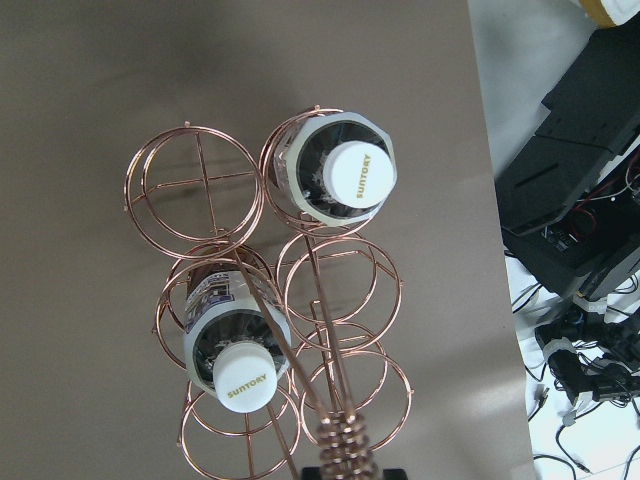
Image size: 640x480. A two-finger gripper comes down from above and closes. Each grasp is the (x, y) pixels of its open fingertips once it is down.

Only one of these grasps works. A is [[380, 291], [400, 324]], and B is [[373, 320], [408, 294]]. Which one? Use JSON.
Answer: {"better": "A", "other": "finger_hits_object"}

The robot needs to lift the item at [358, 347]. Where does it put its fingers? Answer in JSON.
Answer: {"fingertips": [[372, 313], [395, 323]]}

